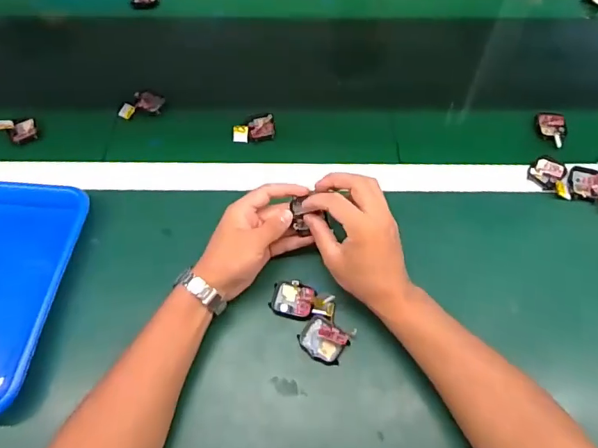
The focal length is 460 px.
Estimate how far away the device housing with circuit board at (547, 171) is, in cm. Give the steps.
Edge pixels: (535, 160), (563, 179)
Physical size ≈ 4.3 cm
Size in pixels = √((563 - 535)² + (179 - 160)²) = 34 px
Distance from the camera = focal length × physical size / size in pixels = 460 × 4.3 / 34 = 58.2 cm
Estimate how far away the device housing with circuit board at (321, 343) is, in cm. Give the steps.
Edge pixels: (304, 327), (341, 353)
Physical size ≈ 4.6 cm
Size in pixels = √((341 - 304)² + (353 - 327)²) = 45 px
Distance from the camera = focal length × physical size / size in pixels = 460 × 4.6 / 45 = 47.0 cm
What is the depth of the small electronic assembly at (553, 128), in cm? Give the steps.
Edge pixels: (557, 113), (557, 149)
Physical size ≈ 4.8 cm
Size in pixels = 149 - 113 = 36 px
Distance from the camera = focal length × physical size / size in pixels = 460 × 4.8 / 36 = 61.3 cm
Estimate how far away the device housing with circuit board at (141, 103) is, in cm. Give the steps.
Edge pixels: (118, 112), (165, 102)
Physical size ≈ 6.8 cm
Size in pixels = √((165 - 118)² + (112 - 102)²) = 48 px
Distance from the camera = focal length × physical size / size in pixels = 460 × 6.8 / 48 = 65.2 cm
